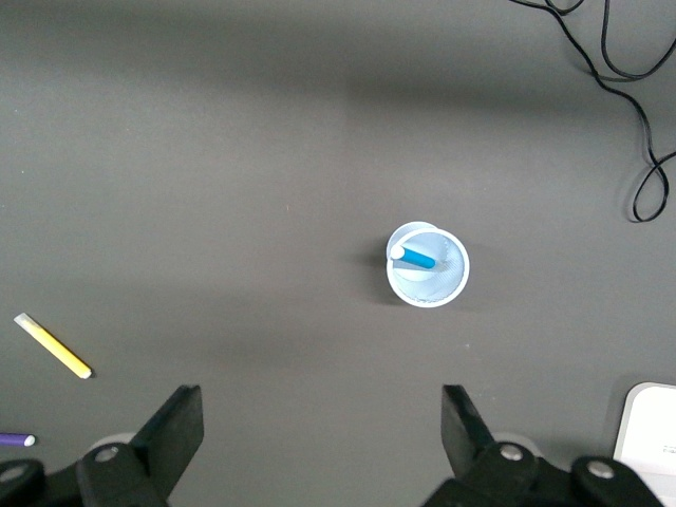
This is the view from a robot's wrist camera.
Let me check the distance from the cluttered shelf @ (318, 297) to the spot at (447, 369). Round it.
No cluttered shelf in view, so I can't say.

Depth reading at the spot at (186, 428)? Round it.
14 cm

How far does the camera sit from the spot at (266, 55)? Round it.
52 cm

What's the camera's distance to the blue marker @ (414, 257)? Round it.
46 cm

